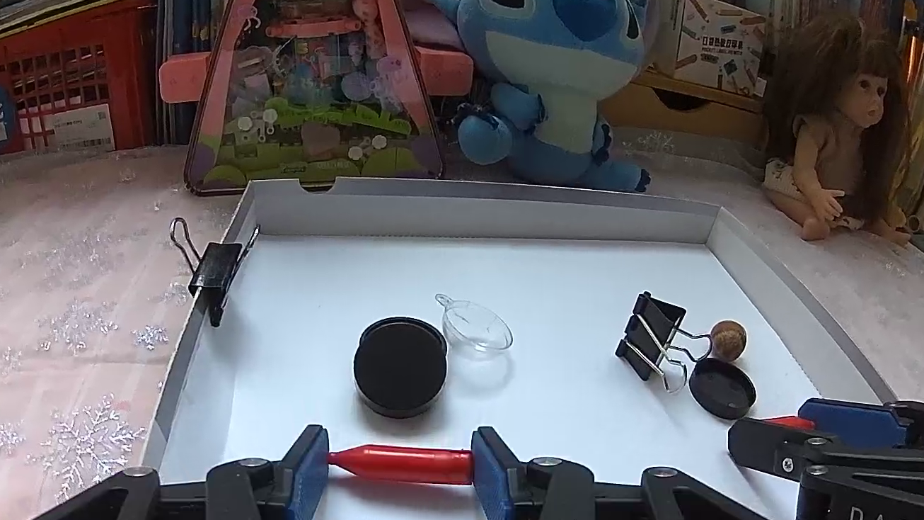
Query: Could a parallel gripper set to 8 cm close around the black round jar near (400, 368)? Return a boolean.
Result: True
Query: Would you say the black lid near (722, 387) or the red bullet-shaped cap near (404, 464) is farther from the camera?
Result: That's the black lid.
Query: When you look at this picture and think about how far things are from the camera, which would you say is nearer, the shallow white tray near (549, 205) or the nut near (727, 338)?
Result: The nut is nearer.
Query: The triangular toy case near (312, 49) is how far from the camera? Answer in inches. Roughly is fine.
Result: It's about 13 in away.
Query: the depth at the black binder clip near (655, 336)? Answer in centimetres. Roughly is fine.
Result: 20 cm, roughly.
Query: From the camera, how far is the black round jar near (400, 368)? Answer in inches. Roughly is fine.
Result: 7 in, roughly.
